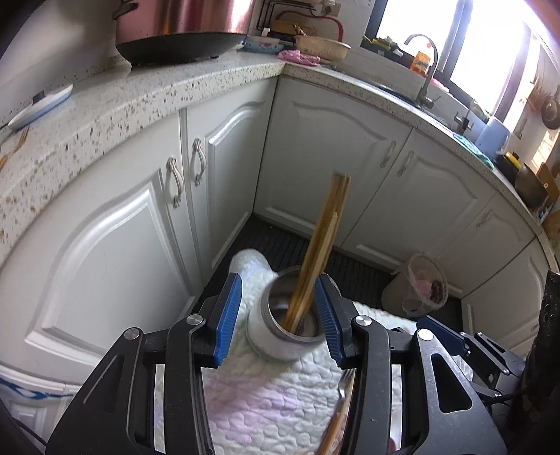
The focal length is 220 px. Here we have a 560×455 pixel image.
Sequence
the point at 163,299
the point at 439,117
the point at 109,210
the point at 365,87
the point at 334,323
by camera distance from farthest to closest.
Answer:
1. the point at 439,117
2. the point at 365,87
3. the point at 163,299
4. the point at 109,210
5. the point at 334,323

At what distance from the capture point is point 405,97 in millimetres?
757

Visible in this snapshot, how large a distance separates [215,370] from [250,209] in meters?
0.82

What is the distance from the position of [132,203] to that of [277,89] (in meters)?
0.58

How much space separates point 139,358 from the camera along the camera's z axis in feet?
0.19

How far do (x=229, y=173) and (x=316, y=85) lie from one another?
384 mm

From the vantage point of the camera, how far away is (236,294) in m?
0.11

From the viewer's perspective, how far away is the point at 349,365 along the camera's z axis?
0.06 m

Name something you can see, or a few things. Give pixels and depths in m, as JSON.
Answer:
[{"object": "cup", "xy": [280, 334], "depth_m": 0.188}, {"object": "fork", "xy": [345, 383], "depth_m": 0.253}]

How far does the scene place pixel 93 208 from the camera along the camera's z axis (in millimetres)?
188

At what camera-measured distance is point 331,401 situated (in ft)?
0.76

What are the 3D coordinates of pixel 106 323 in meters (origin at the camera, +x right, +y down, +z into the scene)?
(-0.288, 0.160, 0.253)

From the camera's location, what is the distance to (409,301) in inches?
28.93

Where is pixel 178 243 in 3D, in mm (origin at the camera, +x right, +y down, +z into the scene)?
(-218, 33, 445)

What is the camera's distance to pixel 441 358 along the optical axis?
4.9 centimetres

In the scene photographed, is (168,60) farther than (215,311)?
Yes

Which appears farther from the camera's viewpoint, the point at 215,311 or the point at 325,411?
the point at 325,411

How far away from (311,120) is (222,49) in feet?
1.25
